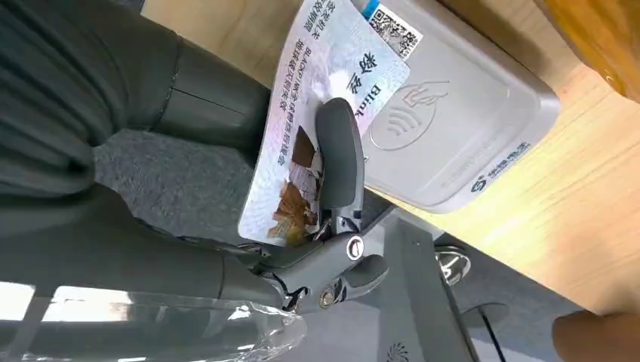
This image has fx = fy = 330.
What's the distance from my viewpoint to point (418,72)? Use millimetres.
155 mm from the camera.
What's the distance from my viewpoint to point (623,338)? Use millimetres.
411 mm from the camera.
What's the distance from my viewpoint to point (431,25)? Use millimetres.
140 mm from the camera.
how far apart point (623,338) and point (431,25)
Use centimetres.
51 cm
